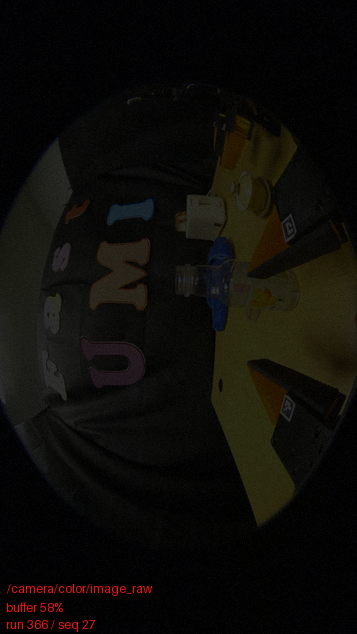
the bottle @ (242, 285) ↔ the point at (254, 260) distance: 3 cm
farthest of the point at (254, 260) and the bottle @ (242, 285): The bottle @ (242, 285)
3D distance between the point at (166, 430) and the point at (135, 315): 54 cm
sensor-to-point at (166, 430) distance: 59 cm
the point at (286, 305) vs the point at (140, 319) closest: The point at (286, 305)
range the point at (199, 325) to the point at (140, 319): 27 cm
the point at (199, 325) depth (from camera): 64 cm
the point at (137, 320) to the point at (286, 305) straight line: 57 cm
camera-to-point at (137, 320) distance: 61 cm
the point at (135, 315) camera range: 61 cm
